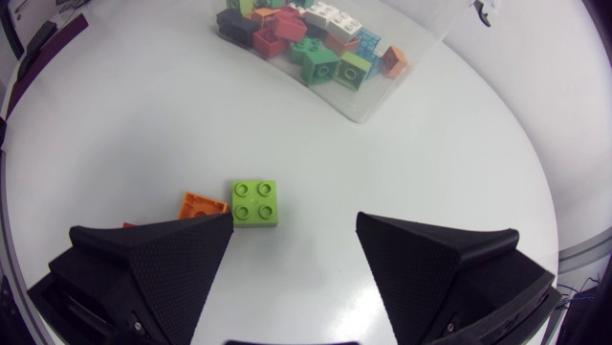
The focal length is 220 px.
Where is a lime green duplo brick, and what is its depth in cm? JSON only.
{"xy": [253, 193], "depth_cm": 15.0}
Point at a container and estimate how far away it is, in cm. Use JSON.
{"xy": [411, 23], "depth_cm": 9.9}
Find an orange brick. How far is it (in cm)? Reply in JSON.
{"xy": [198, 206], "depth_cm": 14.1}
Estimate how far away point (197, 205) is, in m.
0.141
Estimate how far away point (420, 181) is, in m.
0.197
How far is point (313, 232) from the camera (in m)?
0.162
